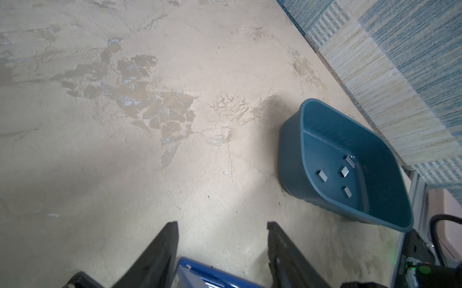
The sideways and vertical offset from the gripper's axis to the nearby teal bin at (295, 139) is 11.3 centimeters right and 2.3 centimeters down.
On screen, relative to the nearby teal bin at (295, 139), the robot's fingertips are lower.
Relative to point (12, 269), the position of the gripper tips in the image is higher.
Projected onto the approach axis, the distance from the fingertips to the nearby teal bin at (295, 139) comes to 15.5 centimeters.
